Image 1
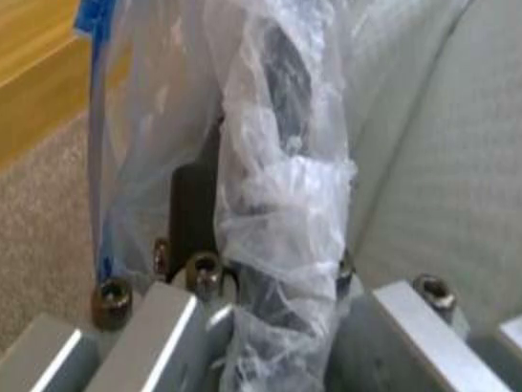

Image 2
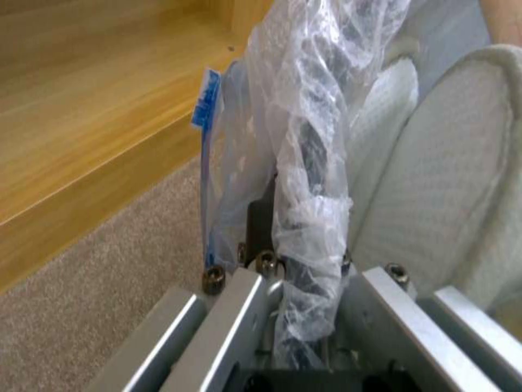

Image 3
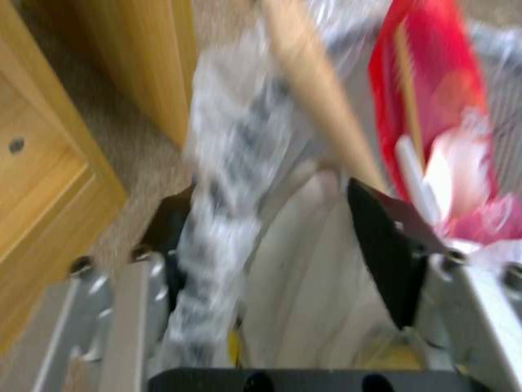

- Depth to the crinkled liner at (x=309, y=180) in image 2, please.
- 3.7 in
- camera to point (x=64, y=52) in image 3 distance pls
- 17.5 in
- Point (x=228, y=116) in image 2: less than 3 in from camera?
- no
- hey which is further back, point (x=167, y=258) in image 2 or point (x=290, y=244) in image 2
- point (x=167, y=258) in image 2
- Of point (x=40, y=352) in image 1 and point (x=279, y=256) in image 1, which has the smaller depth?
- point (x=40, y=352) in image 1
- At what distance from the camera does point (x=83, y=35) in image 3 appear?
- 15.3 in
